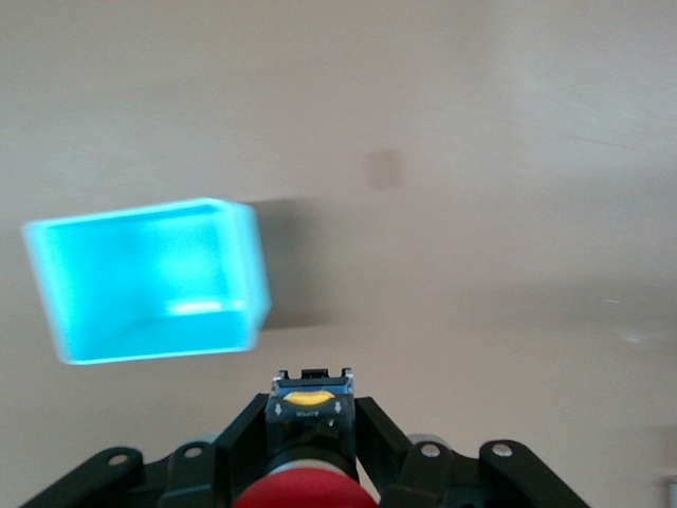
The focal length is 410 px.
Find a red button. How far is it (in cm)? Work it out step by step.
Position in the image: (307, 492)
Edge pixels: (248, 486), (362, 486)
Size in pixels = 362 - 248 = 114 px
Real size ≈ 2.6 cm
Depth = focal length * real size / size in pixels = 410 * 2.6 / 114 = 9.4 cm
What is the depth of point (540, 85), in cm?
30.0
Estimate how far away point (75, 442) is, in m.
0.402
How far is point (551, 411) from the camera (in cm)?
35.0
